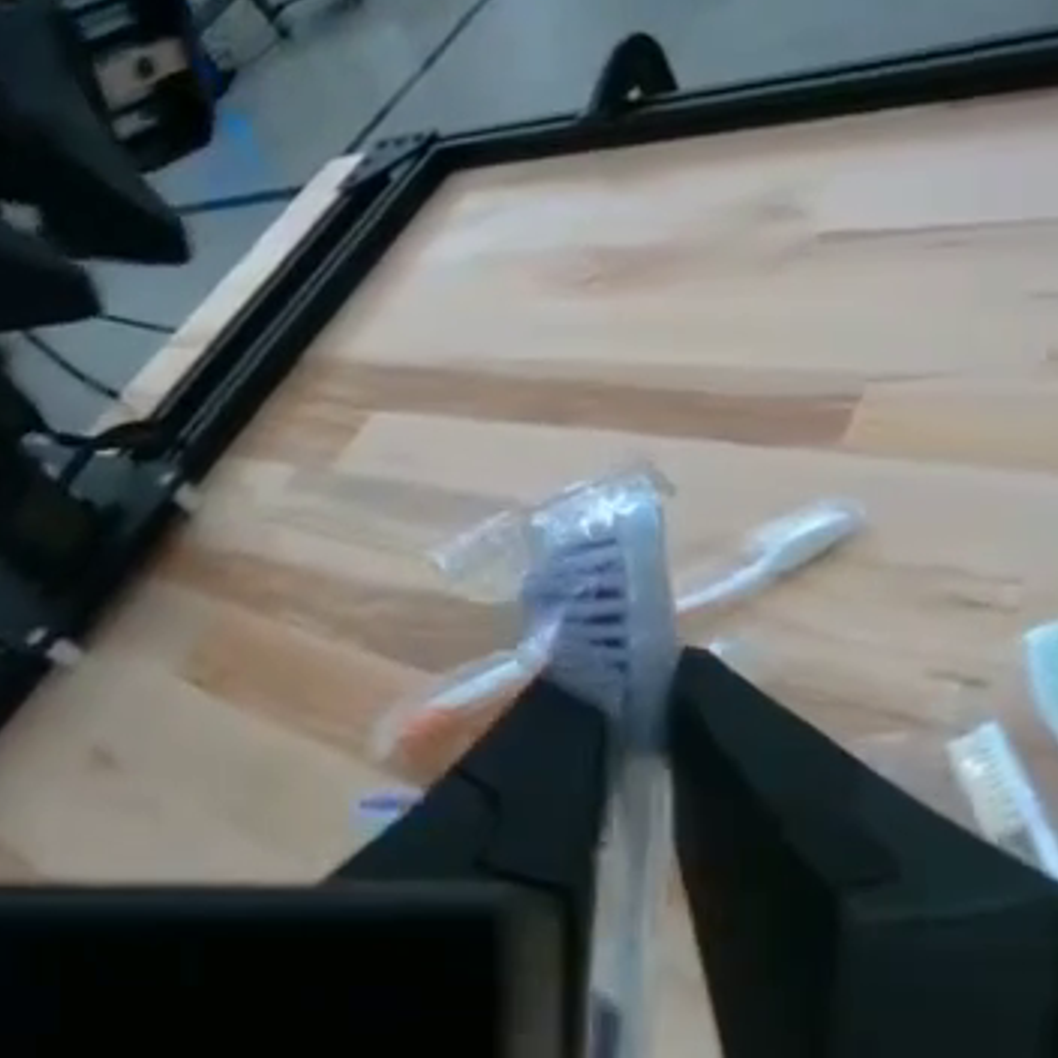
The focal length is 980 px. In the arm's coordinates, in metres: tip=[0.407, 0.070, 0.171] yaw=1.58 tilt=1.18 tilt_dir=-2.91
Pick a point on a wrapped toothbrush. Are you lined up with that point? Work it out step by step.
Wrapped toothbrush: at (602, 590)
Spot straight below the gripper: (635, 689)
Offset right in the image ≈ 0.004 m
Offset up in the image ≈ 0.000 m
Image right, in the arm's axes = (cos(yaw), sin(yaw)) = (cos(1.58), sin(1.58)) = (-0.009, 1.000)
Image up, in the arm's axes = (-sin(yaw), cos(yaw)) = (-1.000, -0.009)
Move = offset right × image right + offset up × image up = 0.004 × (-0.009, 1.000) + 0.000 × (-1.000, -0.009) = (0.000, 0.004) m
New position = tip + move = (0.407, 0.070) + (0.000, 0.004) = (0.407, 0.074) m
Length of the move = √(0.000² + 0.004²) = 0.004 m
Lined up (within 0.02 m)? 0.004 < 0.02, so yes
